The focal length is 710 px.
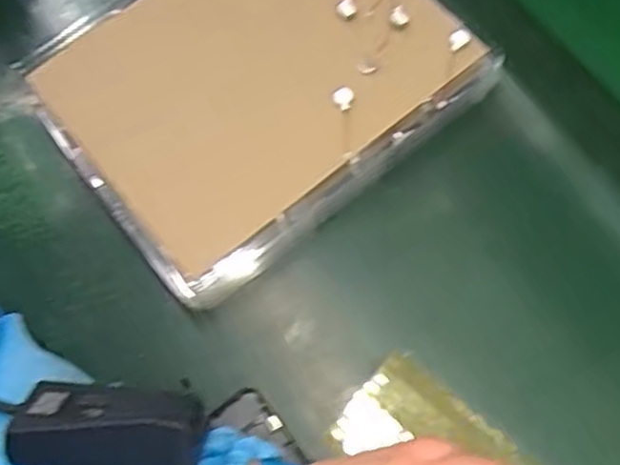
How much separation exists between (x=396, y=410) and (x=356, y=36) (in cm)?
20.1

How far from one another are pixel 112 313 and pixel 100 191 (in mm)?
65

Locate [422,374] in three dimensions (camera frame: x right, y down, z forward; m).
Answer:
(0.058, 0.073, 0.362)

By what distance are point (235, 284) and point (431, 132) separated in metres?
0.136

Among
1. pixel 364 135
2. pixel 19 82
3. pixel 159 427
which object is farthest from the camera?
pixel 19 82

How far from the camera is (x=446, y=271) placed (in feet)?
1.276

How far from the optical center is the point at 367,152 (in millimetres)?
376

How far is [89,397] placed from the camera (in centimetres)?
27.8

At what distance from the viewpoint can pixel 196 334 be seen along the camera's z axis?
383 millimetres

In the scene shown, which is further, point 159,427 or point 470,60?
point 470,60

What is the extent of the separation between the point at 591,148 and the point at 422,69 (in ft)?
0.351

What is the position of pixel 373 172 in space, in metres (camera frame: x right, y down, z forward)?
(0.035, -0.033, 0.389)

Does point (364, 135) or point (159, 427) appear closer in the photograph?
point (159, 427)

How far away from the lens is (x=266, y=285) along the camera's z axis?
0.390m

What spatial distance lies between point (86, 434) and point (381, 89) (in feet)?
0.739

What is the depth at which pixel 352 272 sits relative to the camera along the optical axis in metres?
0.394

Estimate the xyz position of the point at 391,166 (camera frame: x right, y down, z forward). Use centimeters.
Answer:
(4.6, -3.7, 39.4)

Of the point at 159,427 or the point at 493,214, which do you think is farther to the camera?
the point at 493,214

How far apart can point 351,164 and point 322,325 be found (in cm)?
8.7

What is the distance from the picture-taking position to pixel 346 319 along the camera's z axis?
38.5 cm

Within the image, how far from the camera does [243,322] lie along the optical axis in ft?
1.264

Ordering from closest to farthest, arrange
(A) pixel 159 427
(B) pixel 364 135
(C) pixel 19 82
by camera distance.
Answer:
(A) pixel 159 427 → (B) pixel 364 135 → (C) pixel 19 82

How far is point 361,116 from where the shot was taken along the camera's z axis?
0.378 m
